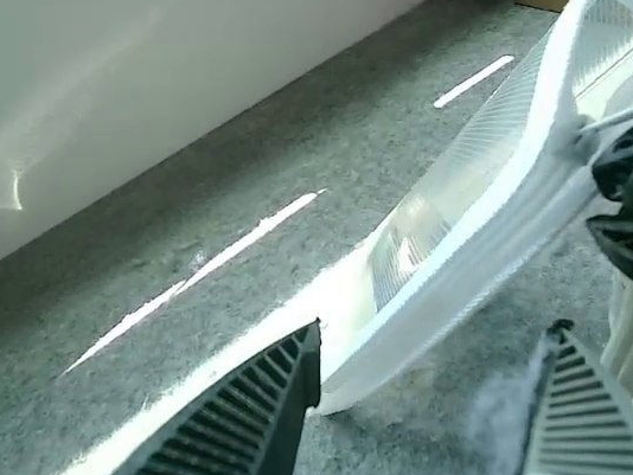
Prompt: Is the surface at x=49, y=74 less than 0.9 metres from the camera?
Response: Yes.

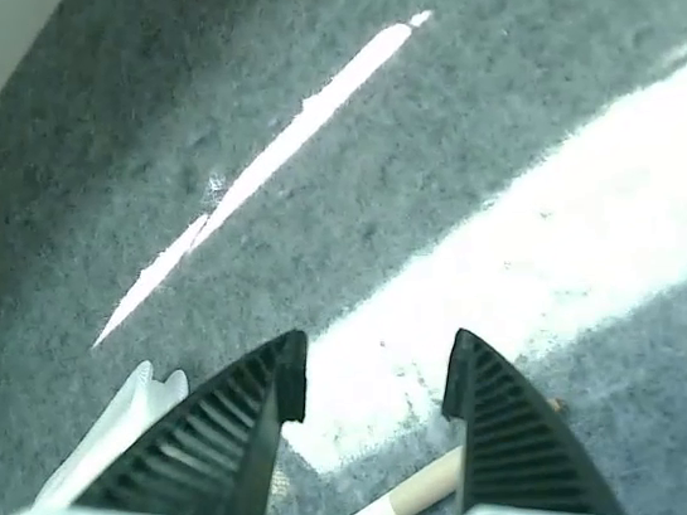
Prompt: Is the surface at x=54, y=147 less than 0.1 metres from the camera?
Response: No.

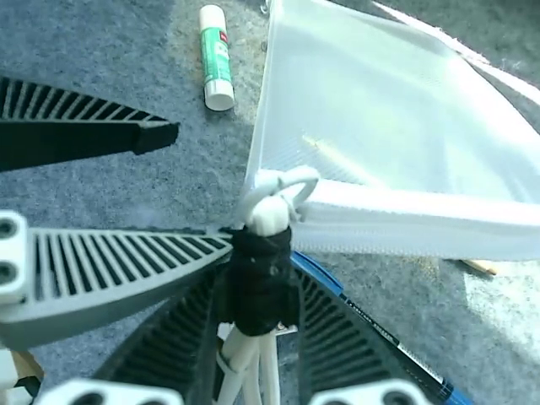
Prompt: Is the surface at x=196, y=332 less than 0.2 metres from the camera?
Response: Yes.

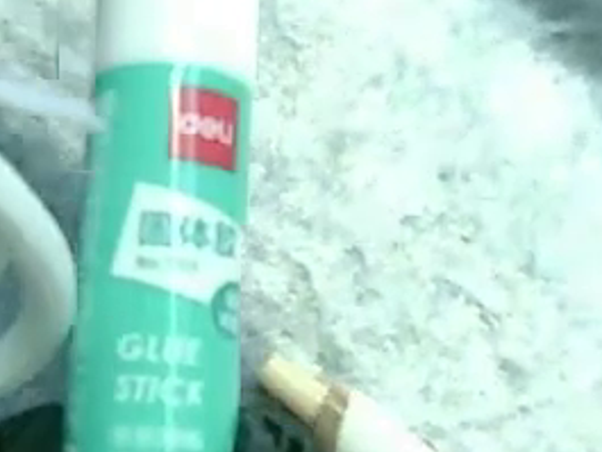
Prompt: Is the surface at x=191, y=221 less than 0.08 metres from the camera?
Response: No.

